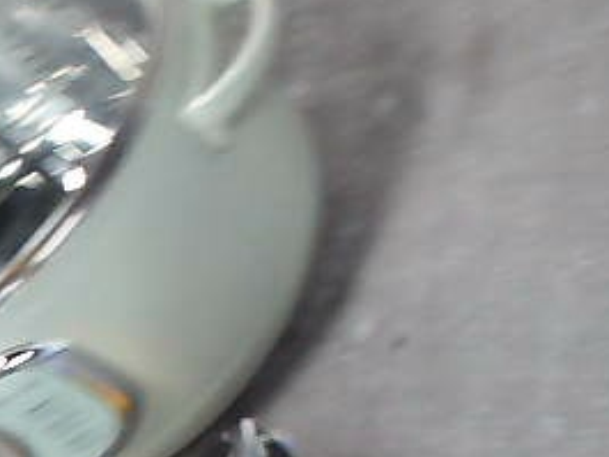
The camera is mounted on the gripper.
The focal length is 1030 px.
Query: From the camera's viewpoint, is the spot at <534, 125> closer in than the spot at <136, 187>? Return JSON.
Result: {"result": false}
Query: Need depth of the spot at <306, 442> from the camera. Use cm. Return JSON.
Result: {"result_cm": 42.4}
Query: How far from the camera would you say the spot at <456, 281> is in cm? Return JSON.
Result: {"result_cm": 43.0}
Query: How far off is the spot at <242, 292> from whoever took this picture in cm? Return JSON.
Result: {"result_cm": 41.3}
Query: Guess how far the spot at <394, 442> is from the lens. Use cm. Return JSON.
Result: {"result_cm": 40.3}
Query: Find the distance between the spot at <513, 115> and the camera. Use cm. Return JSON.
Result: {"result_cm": 46.4}
